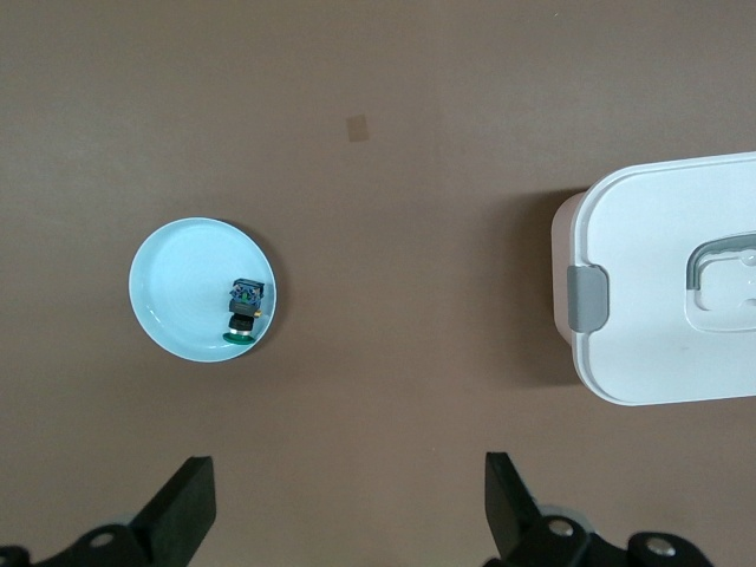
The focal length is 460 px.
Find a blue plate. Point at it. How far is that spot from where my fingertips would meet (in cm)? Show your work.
Where the fingertips would meet: at (352, 461), depth: about 16.4 cm
Blue plate: at (190, 260), depth: about 58.0 cm
Ahead = object depth - fingertip depth = 58.0 - 16.4 = 41.6 cm
Right of the fingertips: about -23.2 cm
Down from the fingertips: about -9.8 cm
Straight-line distance = sqrt(ahead^2 + right^2 + down^2) = sqrt(41.6^2 + (-23.2)^2 + (-9.8)^2) = 48.6 cm
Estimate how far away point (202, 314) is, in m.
0.594
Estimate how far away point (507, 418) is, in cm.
62.1
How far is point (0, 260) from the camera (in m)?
0.582
